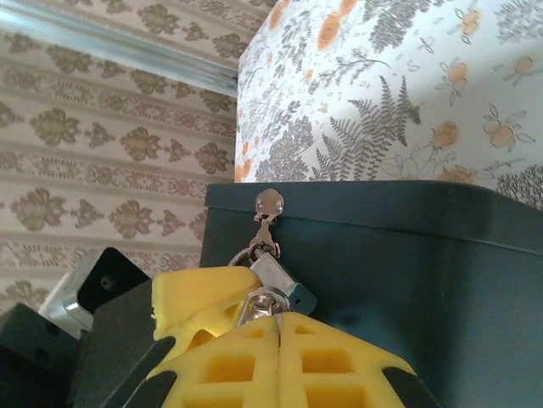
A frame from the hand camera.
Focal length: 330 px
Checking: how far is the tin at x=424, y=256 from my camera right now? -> About 94 millimetres
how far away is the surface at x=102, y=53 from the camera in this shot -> About 605 millimetres
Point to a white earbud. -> Not in view
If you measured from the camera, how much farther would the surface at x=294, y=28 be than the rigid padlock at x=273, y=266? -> About 328 millimetres
